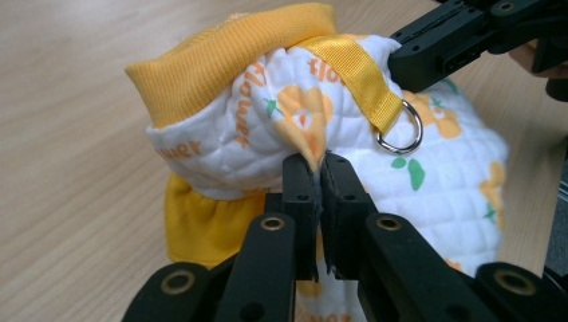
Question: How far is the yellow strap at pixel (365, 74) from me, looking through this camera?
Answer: About 103 millimeters.

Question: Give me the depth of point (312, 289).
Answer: About 92 millimeters.

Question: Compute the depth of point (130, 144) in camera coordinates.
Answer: About 210 millimeters.

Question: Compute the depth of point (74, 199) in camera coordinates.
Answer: About 182 millimeters.

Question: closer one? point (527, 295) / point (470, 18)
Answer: Point (527, 295).

